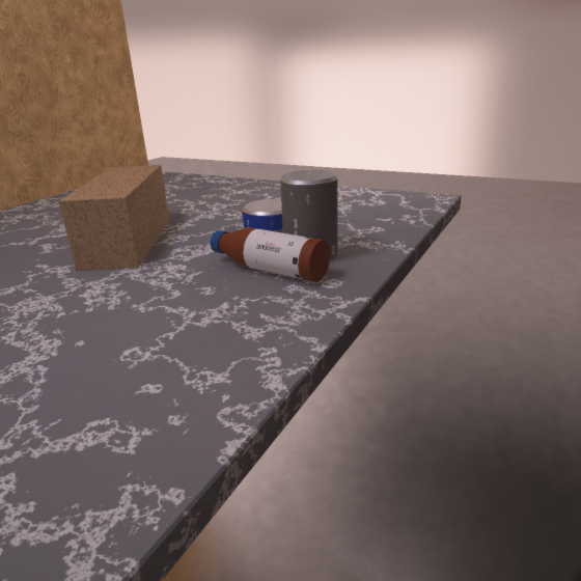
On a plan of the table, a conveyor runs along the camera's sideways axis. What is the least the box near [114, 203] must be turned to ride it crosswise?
approx. 1°
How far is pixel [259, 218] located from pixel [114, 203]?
approx. 8.7 inches
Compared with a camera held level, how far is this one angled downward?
approx. 25°
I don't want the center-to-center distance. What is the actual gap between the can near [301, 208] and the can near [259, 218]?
approx. 2.9 inches
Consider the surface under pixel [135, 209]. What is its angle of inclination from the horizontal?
approx. 90°
